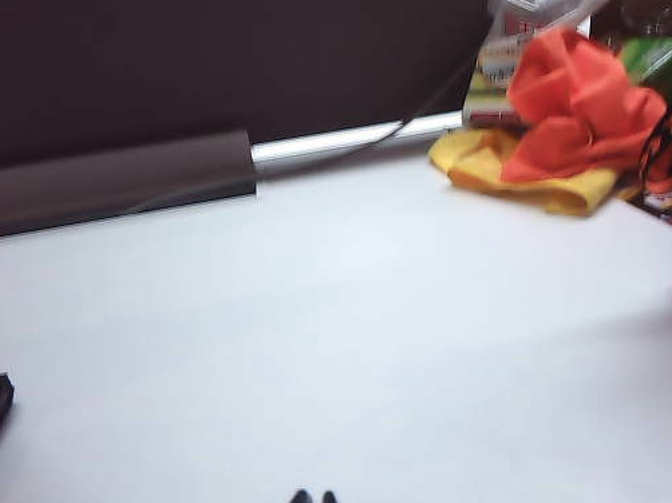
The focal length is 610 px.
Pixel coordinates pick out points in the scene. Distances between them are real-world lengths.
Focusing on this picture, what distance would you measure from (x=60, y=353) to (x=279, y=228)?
23.7 cm

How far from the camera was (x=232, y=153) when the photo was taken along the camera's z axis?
77.9 centimetres

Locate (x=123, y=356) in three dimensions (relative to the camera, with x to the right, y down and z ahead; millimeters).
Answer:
(-156, 77, 458)

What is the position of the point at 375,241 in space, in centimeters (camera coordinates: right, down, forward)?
(3.7, -0.9, 56.8)

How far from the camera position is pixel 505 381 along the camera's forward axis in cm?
37.0

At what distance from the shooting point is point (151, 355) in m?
0.454

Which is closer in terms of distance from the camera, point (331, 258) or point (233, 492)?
point (233, 492)

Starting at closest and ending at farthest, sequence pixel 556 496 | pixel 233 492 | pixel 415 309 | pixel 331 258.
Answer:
pixel 556 496 < pixel 233 492 < pixel 415 309 < pixel 331 258

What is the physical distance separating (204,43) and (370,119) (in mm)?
228

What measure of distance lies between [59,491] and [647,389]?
1.110ft

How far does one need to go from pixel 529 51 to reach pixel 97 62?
48.8cm

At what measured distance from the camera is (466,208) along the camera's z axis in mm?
606

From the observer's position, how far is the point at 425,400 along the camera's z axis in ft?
1.203

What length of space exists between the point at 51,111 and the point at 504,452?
66.2 centimetres

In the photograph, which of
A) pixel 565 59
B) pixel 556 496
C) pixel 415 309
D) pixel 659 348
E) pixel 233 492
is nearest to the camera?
pixel 556 496

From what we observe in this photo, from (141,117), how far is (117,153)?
5.3cm

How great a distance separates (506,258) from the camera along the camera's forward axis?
19.87 inches

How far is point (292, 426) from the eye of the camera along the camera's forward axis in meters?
0.365

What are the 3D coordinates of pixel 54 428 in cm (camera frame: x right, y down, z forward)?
(-17.8, 11.2, 39.6)

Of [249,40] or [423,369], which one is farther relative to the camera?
[249,40]

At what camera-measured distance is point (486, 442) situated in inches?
13.02

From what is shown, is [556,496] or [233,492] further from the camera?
[233,492]

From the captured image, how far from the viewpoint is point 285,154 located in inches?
31.83
